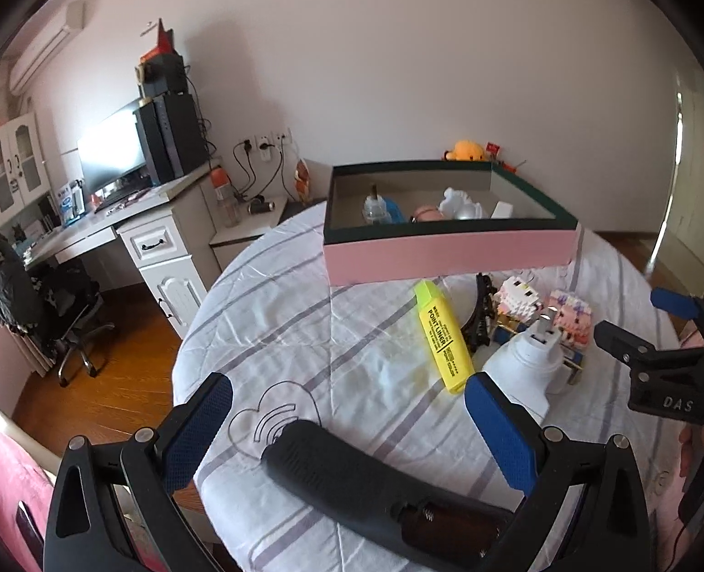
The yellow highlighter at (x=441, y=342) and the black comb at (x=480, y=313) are 0.052 m apart.
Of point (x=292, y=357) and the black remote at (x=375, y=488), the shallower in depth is the black remote at (x=375, y=488).
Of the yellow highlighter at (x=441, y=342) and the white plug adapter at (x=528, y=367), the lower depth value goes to the white plug adapter.
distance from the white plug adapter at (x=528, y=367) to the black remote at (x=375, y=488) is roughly 0.103 m
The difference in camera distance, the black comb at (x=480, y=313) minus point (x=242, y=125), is -0.889 m.
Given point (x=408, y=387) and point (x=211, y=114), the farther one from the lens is point (x=211, y=114).
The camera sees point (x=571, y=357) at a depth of 0.150 m.
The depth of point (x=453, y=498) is 0.102 m.
